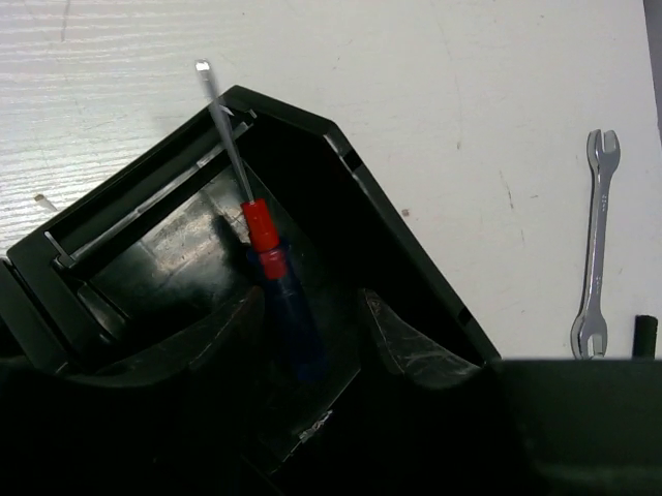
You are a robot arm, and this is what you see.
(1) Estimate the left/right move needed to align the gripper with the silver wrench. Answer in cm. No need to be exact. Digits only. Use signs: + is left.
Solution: -26
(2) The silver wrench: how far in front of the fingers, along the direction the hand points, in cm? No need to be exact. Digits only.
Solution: 11
